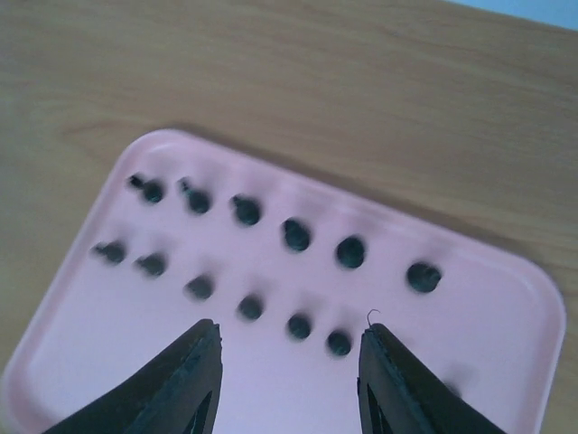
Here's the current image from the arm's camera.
**In three-dimensional space, how far apart are the tray at <82, 344> and the surface at <280, 58>?
1: 0.509 metres 2: 1.025 metres 3: 0.253 metres**
3

**In three-dimensional space, how far apart are the surface at <465, 107> and the surface at <514, 356>?
1: 0.078 metres 2: 0.168 metres**
2

**In three-dimensional space, how far apart are the surface at <110, 144> and the surface at <411, 255>?
1: 0.475 metres 2: 0.238 metres**
2

**In three-dimensional space, how far apart are the surface at <20, 109> and the surface at <125, 241>?
1: 0.158 metres 2: 0.305 metres**
1

**What depth would a depth sensor at the camera report for the surface at <280, 58>?
1: 0.458 metres 2: 0.278 metres**
2

**Is the separation between the tray at <82, 344> and the camera under 0.5 metres?
1: Yes 2: No**
1

**distance from camera to the surface at <514, 356>?
1: 0.208 metres 2: 0.104 metres 3: 0.052 metres**
1

